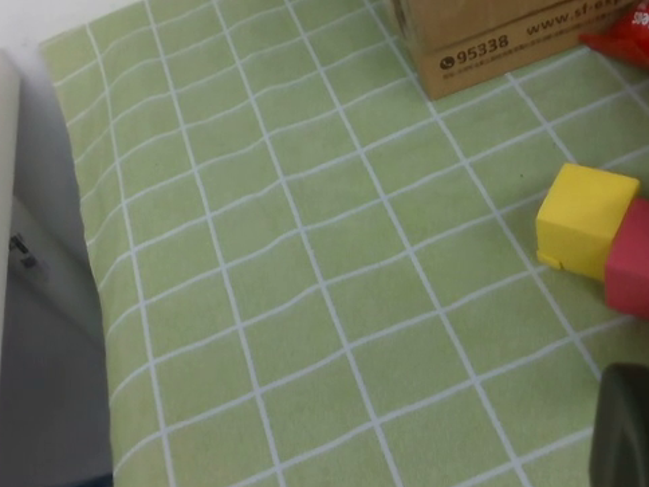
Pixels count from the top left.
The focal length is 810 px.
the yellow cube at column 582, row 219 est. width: 4 centimetres
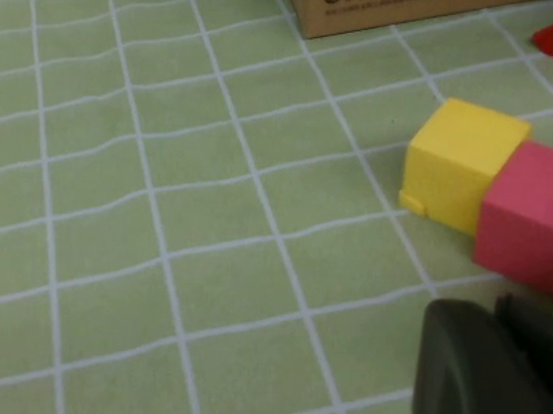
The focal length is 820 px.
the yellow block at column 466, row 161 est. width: 3 centimetres
